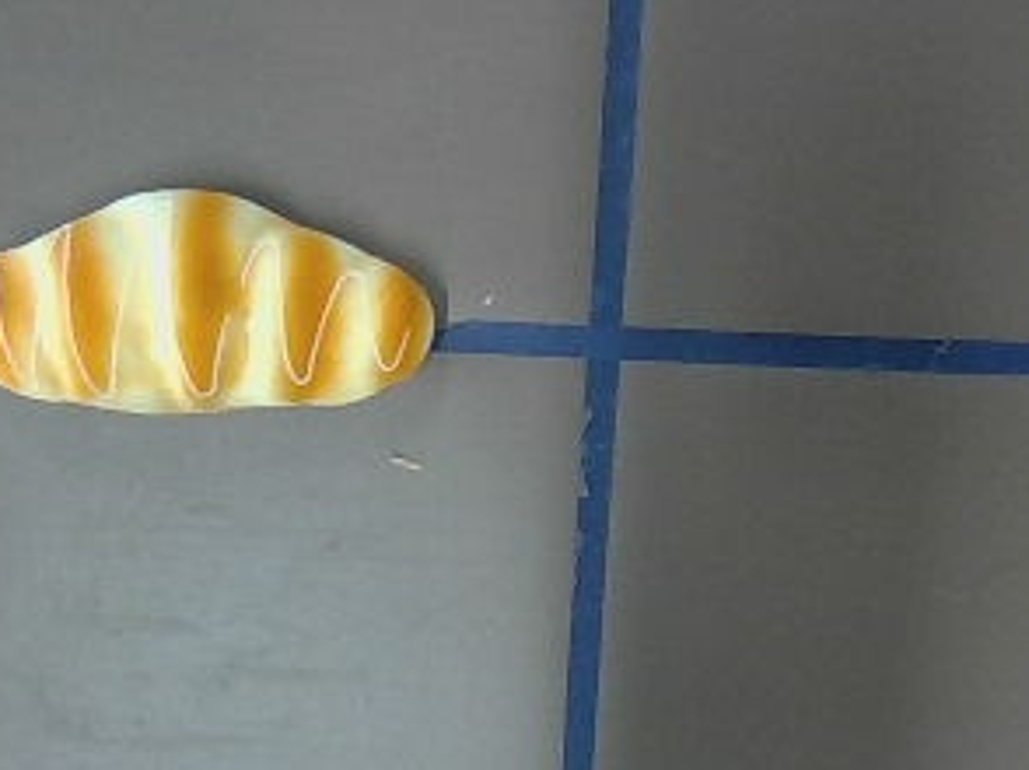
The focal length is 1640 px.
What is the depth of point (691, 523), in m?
0.489
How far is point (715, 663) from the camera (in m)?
0.499
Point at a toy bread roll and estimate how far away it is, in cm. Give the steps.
Position in the image: (194, 299)
Edge pixels: (192, 190), (192, 411)
Size in the image = 411 − 190 = 221 px
Physical size ≈ 5.9 cm
Depth = focal length × physical size ÷ size in the image = 1640 × 5.9 ÷ 221 = 43.8 cm
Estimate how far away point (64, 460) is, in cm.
48.6
